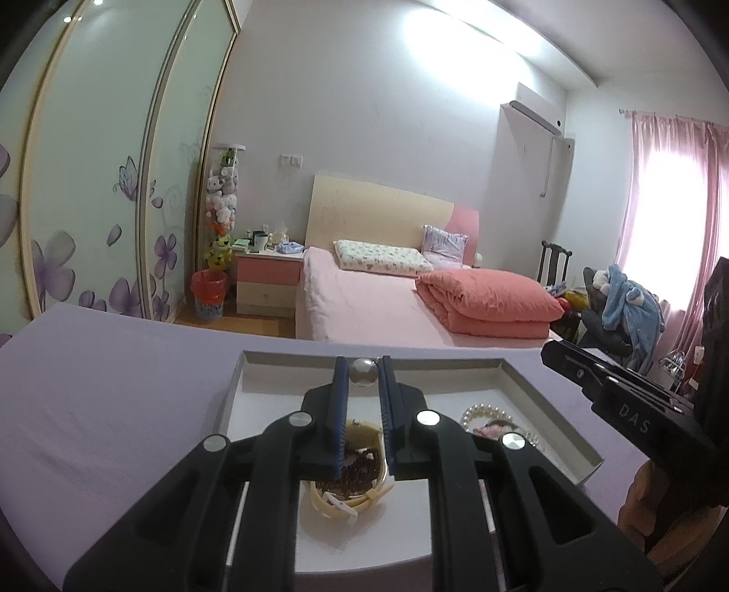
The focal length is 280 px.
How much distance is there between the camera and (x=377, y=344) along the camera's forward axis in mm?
1016

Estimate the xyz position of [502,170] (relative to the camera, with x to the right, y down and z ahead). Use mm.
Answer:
(1333, -1210, 2252)

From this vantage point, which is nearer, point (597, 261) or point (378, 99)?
point (378, 99)

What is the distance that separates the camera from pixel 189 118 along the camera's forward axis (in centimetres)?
122.6

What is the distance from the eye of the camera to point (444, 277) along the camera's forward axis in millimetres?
1359

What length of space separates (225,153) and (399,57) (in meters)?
1.615

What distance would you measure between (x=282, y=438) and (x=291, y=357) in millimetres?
207

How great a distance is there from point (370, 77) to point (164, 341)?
233.1cm

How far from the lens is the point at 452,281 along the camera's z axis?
1.284 m

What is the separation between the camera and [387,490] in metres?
0.160

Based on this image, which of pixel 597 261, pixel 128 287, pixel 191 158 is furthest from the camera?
pixel 597 261

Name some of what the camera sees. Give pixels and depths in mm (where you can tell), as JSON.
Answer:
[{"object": "pearl earring", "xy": [363, 374], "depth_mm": 123}, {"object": "shallow white tray", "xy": [234, 391], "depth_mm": 213}, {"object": "pearl bracelet", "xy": [482, 412]}, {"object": "pink bed", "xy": [374, 300], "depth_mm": 1390}]

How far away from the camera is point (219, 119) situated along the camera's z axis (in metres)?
1.597

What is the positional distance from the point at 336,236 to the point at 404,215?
0.570 m

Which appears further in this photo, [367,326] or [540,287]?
[540,287]

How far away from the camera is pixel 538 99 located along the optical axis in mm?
1873

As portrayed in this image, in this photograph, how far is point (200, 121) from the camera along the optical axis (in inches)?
55.77

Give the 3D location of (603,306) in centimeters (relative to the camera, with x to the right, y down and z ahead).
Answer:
(175.8, 7.0, 148.6)
